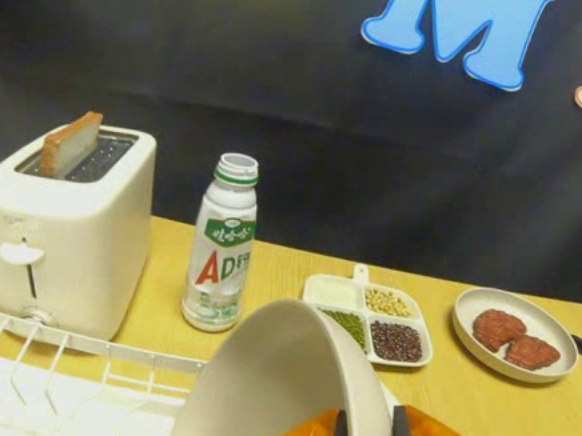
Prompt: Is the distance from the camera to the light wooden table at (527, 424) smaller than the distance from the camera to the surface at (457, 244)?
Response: yes

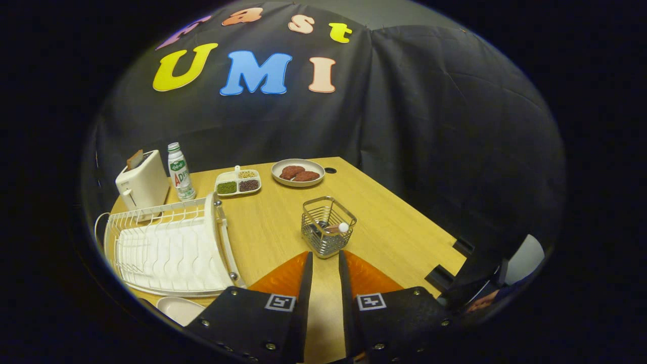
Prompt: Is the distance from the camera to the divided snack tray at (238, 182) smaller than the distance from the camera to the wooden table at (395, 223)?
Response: no

